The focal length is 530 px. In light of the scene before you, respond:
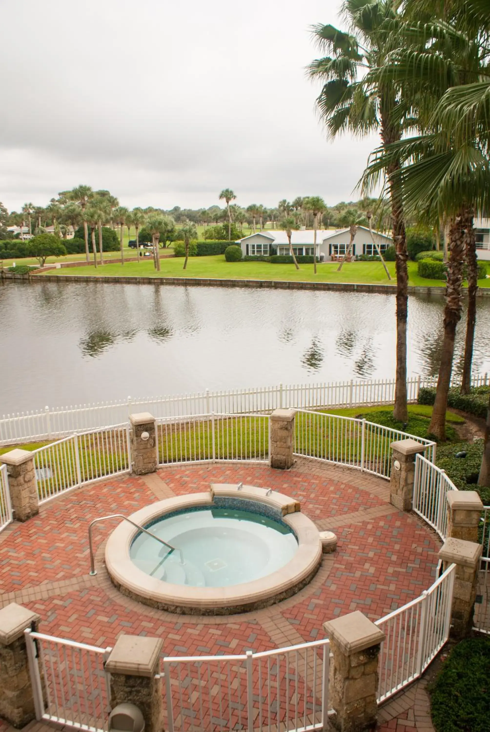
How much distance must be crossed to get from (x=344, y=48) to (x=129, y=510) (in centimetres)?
1352

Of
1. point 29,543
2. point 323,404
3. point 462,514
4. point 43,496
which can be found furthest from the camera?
point 323,404

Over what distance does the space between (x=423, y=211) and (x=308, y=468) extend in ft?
21.6

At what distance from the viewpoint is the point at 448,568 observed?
22.6ft

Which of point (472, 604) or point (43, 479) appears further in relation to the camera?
point (43, 479)

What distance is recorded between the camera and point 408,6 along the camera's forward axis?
28.7 ft

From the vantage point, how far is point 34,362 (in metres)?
29.0

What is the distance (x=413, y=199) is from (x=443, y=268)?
48767mm

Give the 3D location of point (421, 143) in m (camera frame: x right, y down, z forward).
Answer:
(3.24, -4.09, 9.78)

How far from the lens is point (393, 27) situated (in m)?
12.7

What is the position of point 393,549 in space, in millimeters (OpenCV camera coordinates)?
(2624, 3251, 9430)

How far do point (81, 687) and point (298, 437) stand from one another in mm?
9383

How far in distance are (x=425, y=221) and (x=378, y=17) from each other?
8693 millimetres

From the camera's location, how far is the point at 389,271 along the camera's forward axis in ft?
212

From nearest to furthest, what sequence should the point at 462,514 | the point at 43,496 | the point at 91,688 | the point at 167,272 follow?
the point at 91,688, the point at 462,514, the point at 43,496, the point at 167,272

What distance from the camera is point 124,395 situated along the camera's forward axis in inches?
891

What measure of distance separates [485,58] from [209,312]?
3832 cm

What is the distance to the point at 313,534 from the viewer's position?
31.2ft

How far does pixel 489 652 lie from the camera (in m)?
6.76

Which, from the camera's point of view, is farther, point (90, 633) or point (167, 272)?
point (167, 272)

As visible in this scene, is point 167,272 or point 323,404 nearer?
point 323,404

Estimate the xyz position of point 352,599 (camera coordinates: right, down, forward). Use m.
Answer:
(1.63, 3.54, 8.07)

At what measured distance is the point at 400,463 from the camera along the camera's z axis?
1068cm
